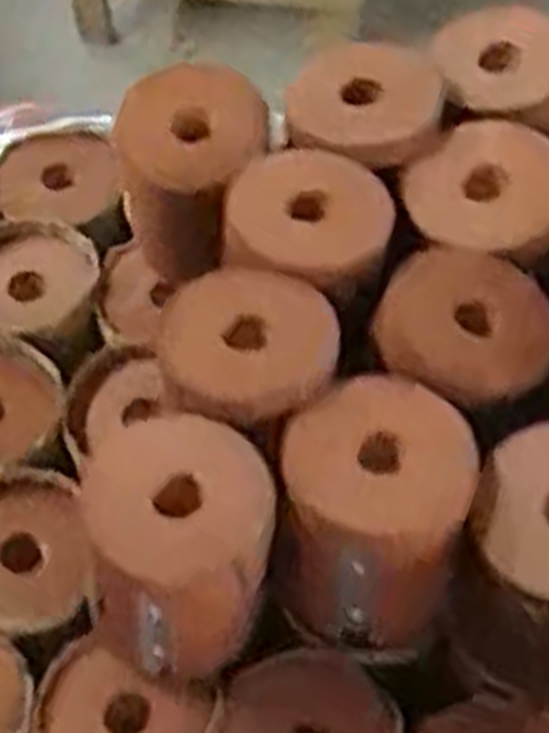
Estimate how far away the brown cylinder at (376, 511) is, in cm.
54.7
